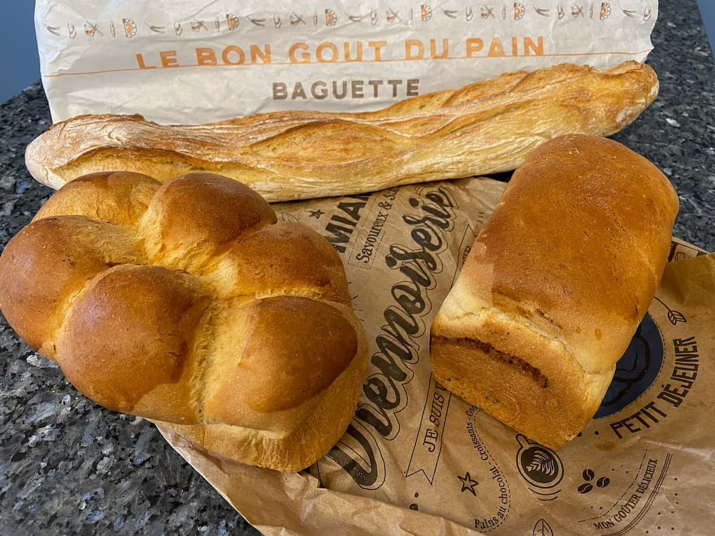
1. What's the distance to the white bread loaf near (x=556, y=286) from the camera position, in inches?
about 15.7 inches
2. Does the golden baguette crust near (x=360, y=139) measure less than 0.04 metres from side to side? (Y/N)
N
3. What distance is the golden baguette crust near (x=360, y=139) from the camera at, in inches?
about 23.3 inches
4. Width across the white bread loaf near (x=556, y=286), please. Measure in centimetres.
about 10.3 centimetres
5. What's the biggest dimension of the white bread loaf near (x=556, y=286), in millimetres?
about 170 millimetres
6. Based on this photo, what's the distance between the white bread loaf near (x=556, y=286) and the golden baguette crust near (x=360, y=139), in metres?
about 0.247 metres
